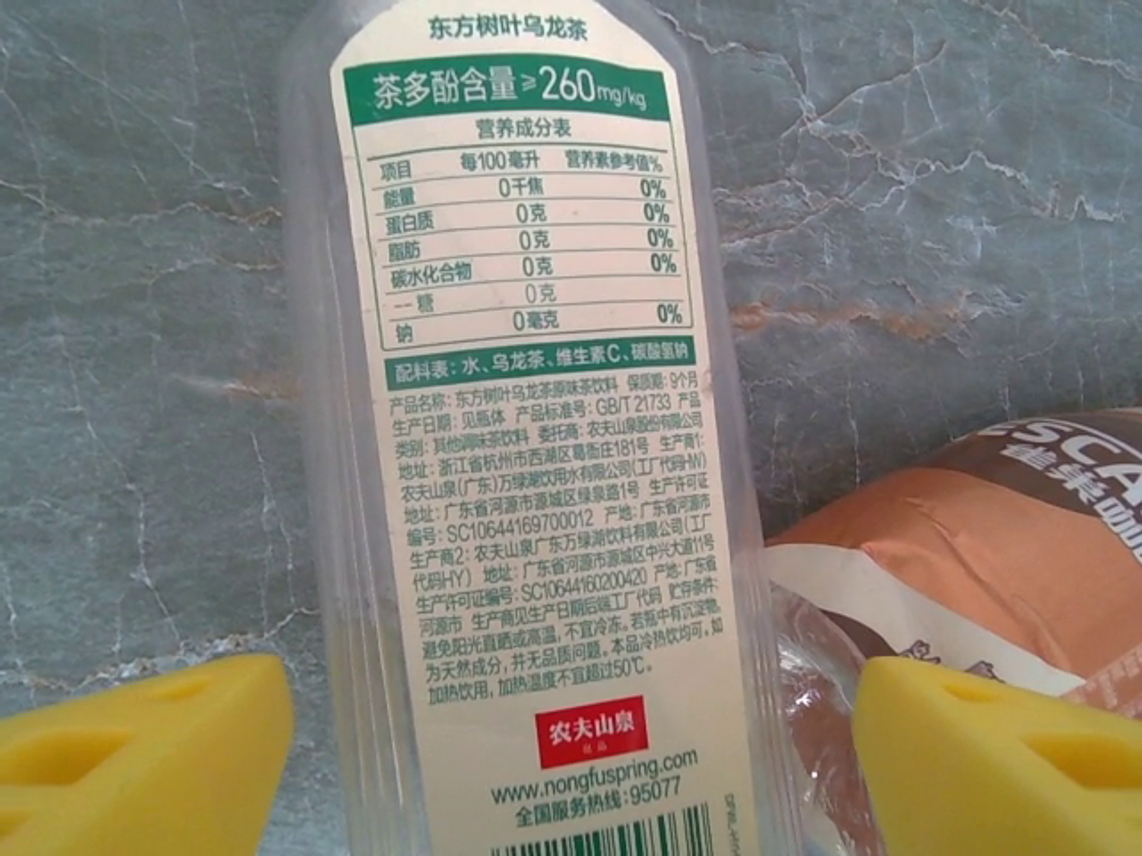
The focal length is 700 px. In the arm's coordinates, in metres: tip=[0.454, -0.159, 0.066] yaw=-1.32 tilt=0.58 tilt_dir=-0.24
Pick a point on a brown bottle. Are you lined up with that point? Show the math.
Brown bottle: pixel (964, 555)
Going straight down, the gripper lands at: (571, 689)
Gap right in the image ≈ 0.062 m
Gap up in the image ≈ 0.014 m
Image right, in the arm's axes = (cos(yaw), sin(yaw)) = (cos(-1.32), sin(-1.32)) = (0.248, -0.969)
Image up, in the arm's axes = (-sin(yaw), cos(yaw)) = (0.969, 0.248)
Move = gap right × image right + gap up × image up = 0.062 × (0.248, -0.969) + 0.014 × (0.969, 0.248) = (0.029, -0.057) m
Target = tip + move = (0.454, -0.159) + (0.029, -0.057) = (0.483, -0.216) m
Distance to move = √(0.029² + (-0.057)²) = 0.064 m
Lined up (within 0.02 m)? 0.064 ≥ 0.02, so no
